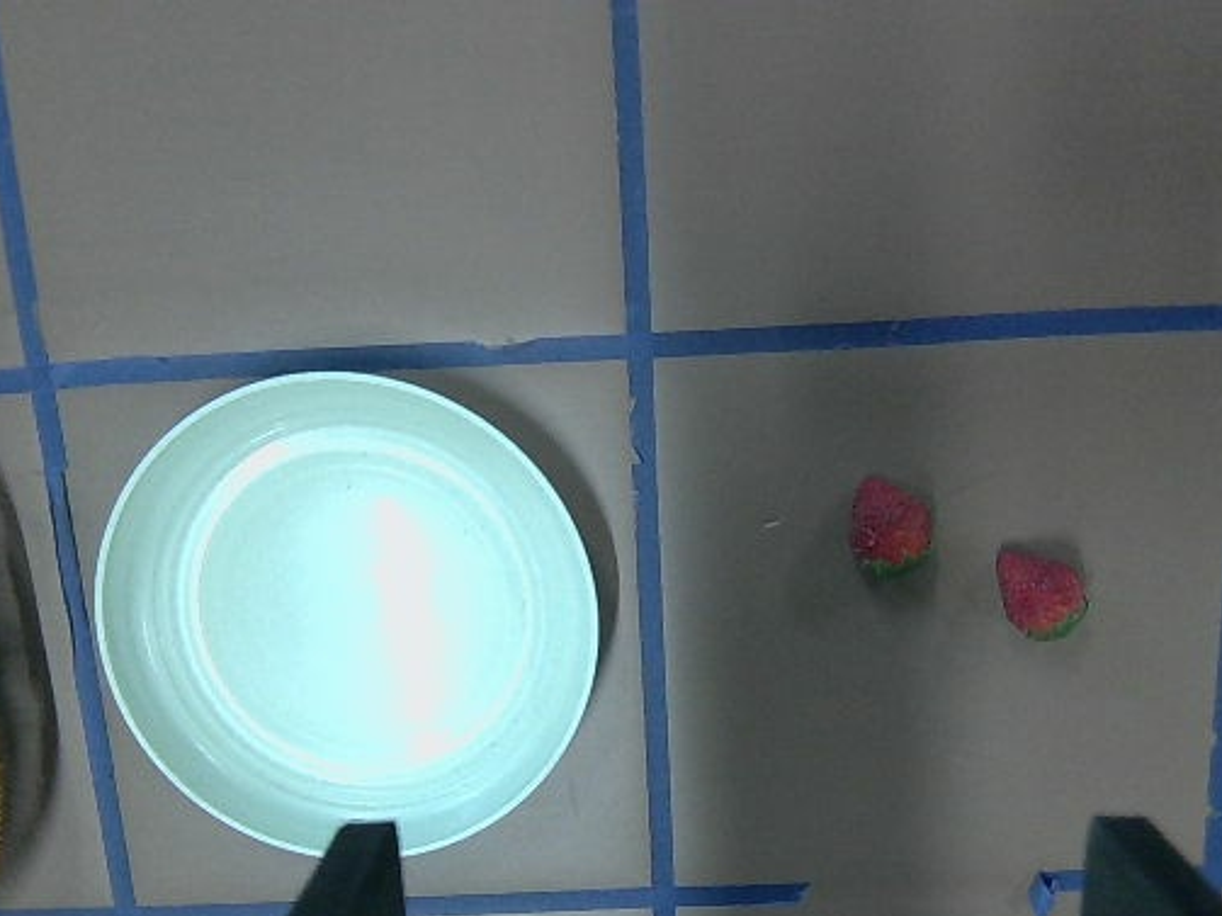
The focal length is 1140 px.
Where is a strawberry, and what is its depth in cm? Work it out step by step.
Pixel: (890, 521)
Opposite edges: (890, 482), (890, 574)
Apparent span = 574 - 482 = 92 px
Real span ≈ 3.6 cm
Depth = focal length × real span / apparent span = 1140 × 3.6 / 92 = 44.6 cm
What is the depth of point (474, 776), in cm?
46.9
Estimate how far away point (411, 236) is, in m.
0.43
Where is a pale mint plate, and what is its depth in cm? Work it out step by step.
Pixel: (343, 613)
Opposite edges: (95, 613), (596, 613)
Apparent span = 596 - 95 = 501 px
Real span ≈ 19.8 cm
Depth = focal length × real span / apparent span = 1140 × 19.8 / 501 = 45.1 cm
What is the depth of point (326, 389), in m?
0.43
